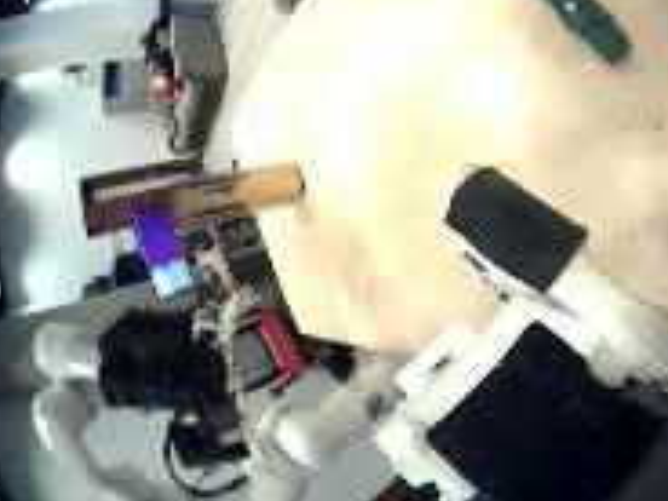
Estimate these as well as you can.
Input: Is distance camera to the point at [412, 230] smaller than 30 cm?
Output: nope
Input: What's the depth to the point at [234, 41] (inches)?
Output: 88 in
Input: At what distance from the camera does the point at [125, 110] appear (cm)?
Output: 314 cm
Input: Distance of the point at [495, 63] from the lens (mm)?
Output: 232 mm
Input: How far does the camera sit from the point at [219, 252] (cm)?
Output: 151 cm
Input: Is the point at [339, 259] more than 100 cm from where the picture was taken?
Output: nope
